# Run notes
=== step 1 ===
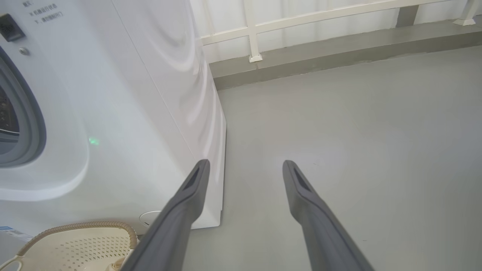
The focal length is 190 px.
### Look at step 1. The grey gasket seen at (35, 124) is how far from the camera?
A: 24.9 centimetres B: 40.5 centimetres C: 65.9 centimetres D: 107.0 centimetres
A

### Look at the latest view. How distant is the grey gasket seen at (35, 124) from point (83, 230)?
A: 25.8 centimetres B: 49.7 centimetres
A

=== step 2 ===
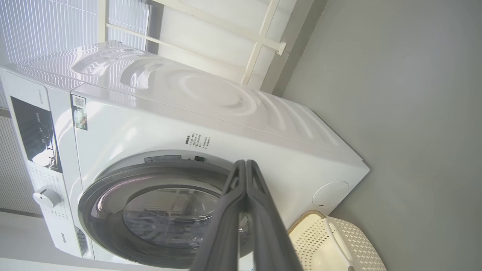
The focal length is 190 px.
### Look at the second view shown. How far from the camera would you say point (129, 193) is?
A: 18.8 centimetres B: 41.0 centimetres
B

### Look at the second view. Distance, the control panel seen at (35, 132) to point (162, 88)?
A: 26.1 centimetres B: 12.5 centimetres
A

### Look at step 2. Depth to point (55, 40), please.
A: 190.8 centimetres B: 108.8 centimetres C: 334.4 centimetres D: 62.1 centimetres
B

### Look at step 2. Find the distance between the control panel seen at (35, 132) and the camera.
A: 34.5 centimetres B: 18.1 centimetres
A

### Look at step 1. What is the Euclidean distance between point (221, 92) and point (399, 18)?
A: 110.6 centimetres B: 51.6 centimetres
A

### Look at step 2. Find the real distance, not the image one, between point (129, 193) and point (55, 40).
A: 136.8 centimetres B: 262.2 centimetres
A

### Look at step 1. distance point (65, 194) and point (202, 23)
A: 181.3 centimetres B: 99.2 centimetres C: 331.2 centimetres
B

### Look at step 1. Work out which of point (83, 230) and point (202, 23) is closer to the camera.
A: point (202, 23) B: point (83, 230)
B

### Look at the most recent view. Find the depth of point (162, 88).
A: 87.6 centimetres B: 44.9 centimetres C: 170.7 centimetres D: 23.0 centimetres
B

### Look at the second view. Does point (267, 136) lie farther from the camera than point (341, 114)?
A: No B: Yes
A

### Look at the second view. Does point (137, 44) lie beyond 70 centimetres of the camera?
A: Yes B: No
A

